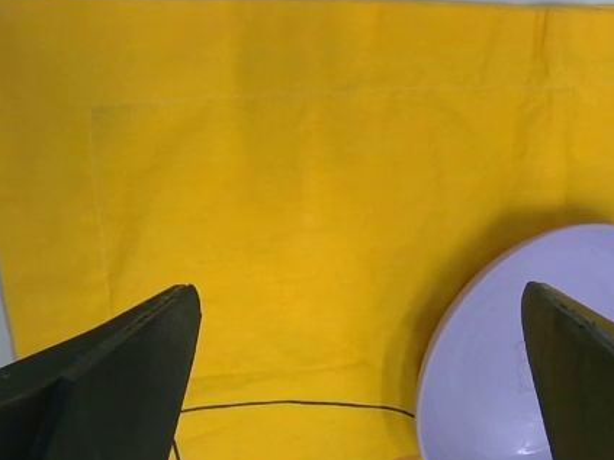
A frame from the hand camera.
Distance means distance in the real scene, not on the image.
**What is the distance between the spot at (118, 409) and the spot at (543, 444), measured point to point?**
Just about 0.344 metres.

**distance from the spot at (343, 412) to the spot at (472, 6)?**
Close to 0.231 metres.

**Camera distance of the spot at (31, 81)?**
The depth is 0.240 metres.

